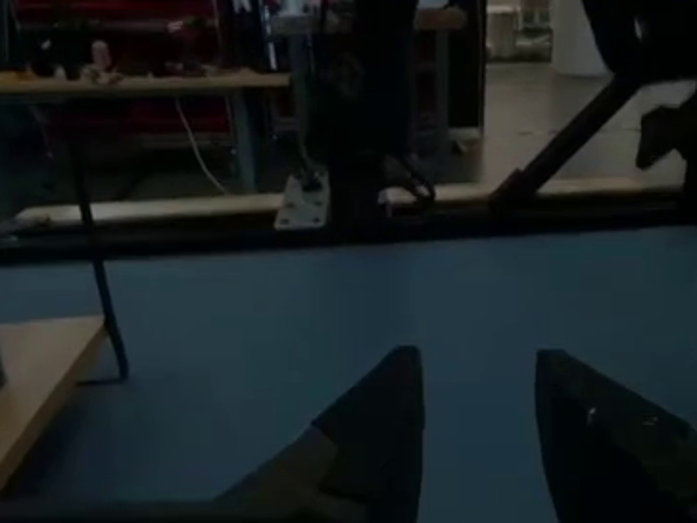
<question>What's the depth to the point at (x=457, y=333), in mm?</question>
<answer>442 millimetres</answer>
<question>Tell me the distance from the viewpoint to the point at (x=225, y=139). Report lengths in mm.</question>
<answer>3385 millimetres</answer>
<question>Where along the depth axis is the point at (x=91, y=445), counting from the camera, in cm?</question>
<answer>36.2 centimetres</answer>
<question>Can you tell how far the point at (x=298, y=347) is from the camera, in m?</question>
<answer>0.443 metres</answer>
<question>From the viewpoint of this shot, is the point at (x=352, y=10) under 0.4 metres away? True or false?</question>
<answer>false</answer>
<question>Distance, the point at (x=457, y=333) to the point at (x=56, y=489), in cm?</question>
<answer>25.9 centimetres</answer>
